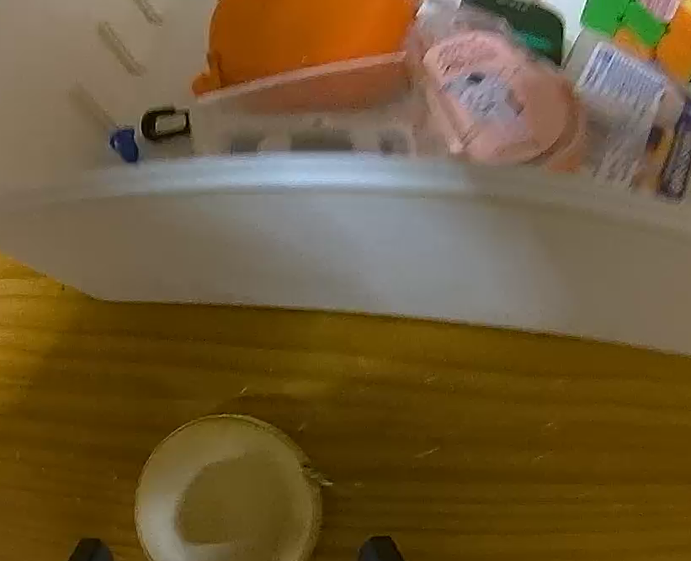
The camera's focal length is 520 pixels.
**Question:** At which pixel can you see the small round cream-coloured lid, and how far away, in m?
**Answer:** 228,506, 0.120m

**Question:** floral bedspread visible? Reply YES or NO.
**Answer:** NO.

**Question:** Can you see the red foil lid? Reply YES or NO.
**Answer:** NO.

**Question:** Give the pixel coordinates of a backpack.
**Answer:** Can't see any backpack.

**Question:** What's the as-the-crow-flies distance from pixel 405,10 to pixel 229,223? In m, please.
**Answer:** 0.107

